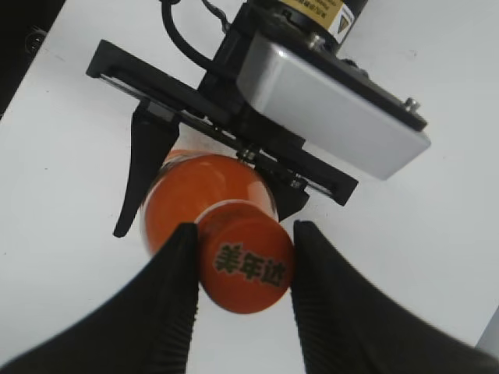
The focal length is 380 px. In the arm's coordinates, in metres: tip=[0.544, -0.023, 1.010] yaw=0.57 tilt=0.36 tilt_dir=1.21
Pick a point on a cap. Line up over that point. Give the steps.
Cap: at (248, 269)
Where the gripper would land: (247, 252)
Offset right in the picture ≈ -0.003 m
Offset up in the picture ≈ 0.001 m
Picture right, in the arm's axes = (cos(yaw), sin(yaw)) = (cos(0.57), sin(0.57)) = (0.842, 0.540)
Picture up, in the arm's axes = (-sin(yaw), cos(yaw)) = (-0.540, 0.842)
Move = offset right × picture right + offset up × picture up = -0.003 × (0.842, 0.540) + 0.001 × (-0.540, 0.842) = (-0.003, -0.001) m
New position = tip + move = (0.544, -0.023) + (-0.003, -0.001) = (0.541, -0.024) m
Distance to move = √((-0.003)² + (-0.001)²) = 0.003 m
Lined up before the move (within 0.02 m)? 0.003 < 0.02, so yes
